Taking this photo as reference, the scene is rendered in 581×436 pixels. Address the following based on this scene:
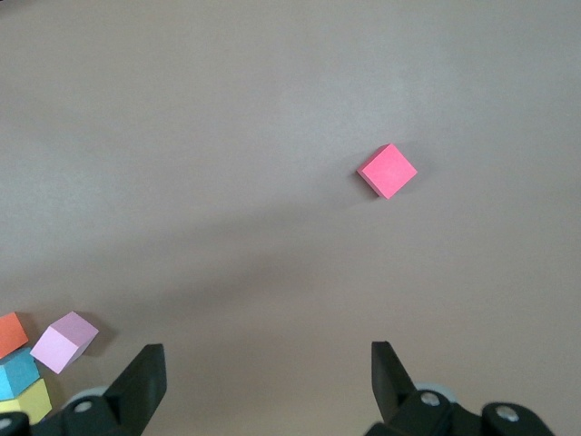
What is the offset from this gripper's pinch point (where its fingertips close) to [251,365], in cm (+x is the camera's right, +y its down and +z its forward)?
(-6.5, 20.4, 46.9)

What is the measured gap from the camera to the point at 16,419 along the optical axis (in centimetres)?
9.5

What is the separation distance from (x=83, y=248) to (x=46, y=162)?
0.519ft

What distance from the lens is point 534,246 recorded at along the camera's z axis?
22.98 inches

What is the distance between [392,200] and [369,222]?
5.2 cm

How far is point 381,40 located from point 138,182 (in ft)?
1.497

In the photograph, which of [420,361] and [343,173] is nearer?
[343,173]

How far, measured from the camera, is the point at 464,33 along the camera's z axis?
0.538m

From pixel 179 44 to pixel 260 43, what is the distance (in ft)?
0.424

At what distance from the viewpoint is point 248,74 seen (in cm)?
55.9

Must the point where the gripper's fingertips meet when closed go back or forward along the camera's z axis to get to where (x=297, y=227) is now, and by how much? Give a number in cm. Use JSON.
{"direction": "forward", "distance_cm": 42.9}

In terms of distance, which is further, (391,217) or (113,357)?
(113,357)

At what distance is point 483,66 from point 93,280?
742mm

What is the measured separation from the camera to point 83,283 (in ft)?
2.038

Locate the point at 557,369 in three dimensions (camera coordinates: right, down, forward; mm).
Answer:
(468, 265, 615)

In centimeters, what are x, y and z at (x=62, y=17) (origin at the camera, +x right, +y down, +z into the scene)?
(-36.8, -32.1, 55.5)

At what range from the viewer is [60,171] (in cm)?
59.3

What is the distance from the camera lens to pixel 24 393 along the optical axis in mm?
603

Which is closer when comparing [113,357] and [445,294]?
[445,294]

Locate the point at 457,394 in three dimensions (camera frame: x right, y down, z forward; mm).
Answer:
(296, 316, 628)

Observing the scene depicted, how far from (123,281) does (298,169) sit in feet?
1.199

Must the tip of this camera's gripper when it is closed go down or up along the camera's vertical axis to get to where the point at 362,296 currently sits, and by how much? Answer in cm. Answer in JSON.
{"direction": "down", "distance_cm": 7.4}

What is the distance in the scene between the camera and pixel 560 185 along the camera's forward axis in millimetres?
567

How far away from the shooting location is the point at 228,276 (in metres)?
0.610

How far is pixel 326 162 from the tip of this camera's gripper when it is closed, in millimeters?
444
